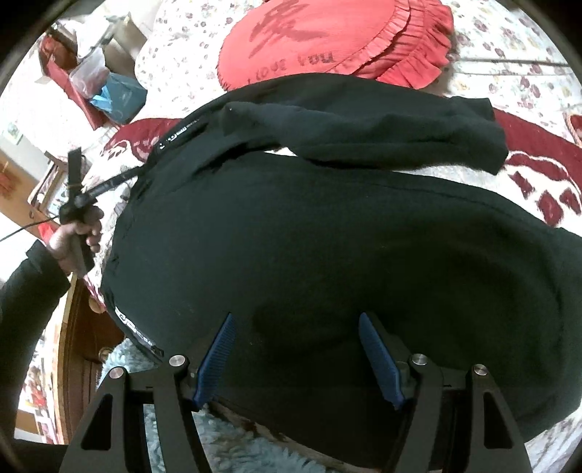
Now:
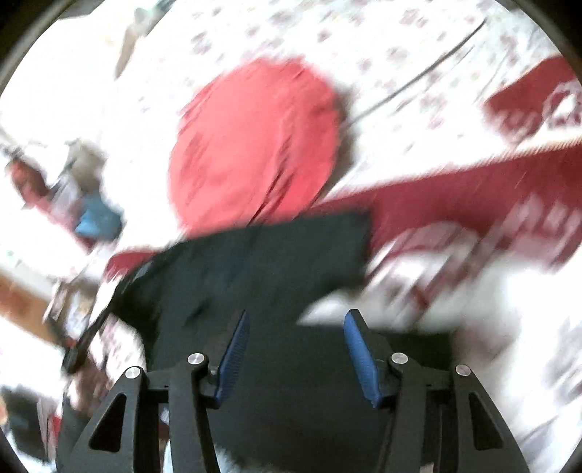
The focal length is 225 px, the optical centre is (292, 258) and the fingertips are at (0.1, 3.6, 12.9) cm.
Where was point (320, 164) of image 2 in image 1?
[431, 65]
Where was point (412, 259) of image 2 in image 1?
[534, 174]
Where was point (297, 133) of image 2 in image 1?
[414, 31]
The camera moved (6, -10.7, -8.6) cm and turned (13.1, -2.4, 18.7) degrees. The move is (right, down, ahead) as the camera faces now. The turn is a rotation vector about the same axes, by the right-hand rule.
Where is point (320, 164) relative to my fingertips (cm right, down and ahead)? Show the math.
Same point in image 1: (431, 65)
Lens distortion: too large to triangulate
Depth by eye ≈ 29.9 cm
Right of the camera ≈ 3.9 cm
Down from the camera ≈ -13.3 cm
Offset = (right, down, depth) - fingertips = (3.9, -13.3, 29.9) - (0.1, 3.6, 12.9) = (3.8, -16.9, 17.0) cm
Would the fingertips close on that exact spot? no
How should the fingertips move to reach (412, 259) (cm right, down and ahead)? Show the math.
Same point in image 1: (534, 174)
Lens distortion: too large to triangulate
Depth by eye ≈ 18.3 cm
Right of the camera ≈ 10.8 cm
Down from the camera ≈ 0.1 cm
Offset = (right, down, depth) - fingertips = (10.8, 0.1, 18.3) - (0.1, 3.6, 12.9) = (10.7, -3.5, 5.4) cm
Would the fingertips close on that exact spot? no
